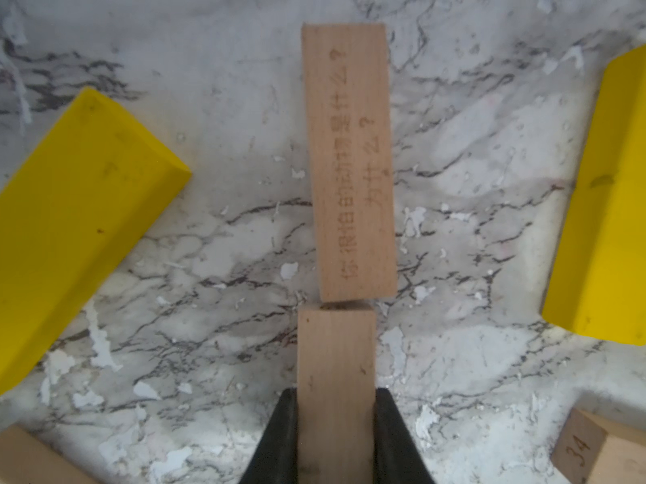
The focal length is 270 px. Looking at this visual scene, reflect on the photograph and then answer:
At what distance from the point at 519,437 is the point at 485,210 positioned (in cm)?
9.2

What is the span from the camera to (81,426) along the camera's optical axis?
10.1 centimetres

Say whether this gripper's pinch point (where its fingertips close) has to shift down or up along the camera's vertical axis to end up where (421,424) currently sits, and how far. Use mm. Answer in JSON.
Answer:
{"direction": "down", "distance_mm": 18}

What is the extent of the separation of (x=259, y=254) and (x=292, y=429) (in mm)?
52

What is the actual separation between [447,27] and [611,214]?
0.261 feet

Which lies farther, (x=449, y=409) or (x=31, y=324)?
(x=449, y=409)

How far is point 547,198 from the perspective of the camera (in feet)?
0.330

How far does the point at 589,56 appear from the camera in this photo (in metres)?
0.095

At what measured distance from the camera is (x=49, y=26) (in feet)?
0.284

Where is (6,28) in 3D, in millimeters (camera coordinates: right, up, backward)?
(-96, 61, -86)

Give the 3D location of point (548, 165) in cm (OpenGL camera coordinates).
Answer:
(8.4, 2.7, -9.9)

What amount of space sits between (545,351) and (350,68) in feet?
0.406

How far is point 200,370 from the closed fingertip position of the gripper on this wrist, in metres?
0.049

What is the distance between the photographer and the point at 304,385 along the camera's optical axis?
0.252 ft

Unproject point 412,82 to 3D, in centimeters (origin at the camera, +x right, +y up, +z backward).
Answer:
(3.1, 5.1, -9.3)

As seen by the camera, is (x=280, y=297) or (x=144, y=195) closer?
(x=144, y=195)

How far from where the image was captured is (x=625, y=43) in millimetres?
96

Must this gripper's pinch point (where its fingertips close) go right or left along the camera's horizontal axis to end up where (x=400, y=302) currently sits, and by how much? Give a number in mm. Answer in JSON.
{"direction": "right", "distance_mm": 27}

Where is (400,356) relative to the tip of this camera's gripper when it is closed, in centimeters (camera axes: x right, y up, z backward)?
(2.8, 1.0, -1.1)

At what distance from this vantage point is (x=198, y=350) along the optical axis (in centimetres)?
10.1

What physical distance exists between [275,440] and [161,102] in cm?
10.1

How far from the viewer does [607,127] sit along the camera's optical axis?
0.088 meters

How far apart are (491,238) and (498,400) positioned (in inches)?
2.49

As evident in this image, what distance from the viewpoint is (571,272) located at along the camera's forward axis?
9.2 centimetres
